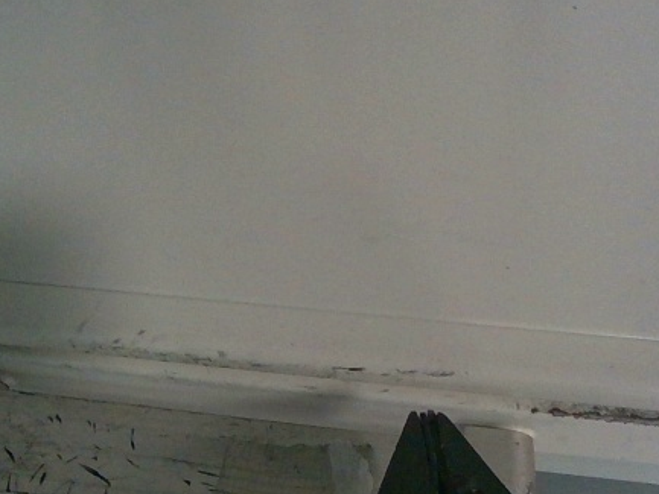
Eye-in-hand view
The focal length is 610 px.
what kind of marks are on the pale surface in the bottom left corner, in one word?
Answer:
scuffs
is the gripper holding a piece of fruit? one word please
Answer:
no
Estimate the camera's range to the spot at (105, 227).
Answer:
It's roughly 0.142 metres from the lens.
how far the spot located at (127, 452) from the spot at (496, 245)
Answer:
About 0.089 metres.
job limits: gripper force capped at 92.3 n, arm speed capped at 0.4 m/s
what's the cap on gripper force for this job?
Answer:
the gripper force is capped at 92.3 n.
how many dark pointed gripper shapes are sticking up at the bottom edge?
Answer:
there's one dark pointed shape at the bottom edge.
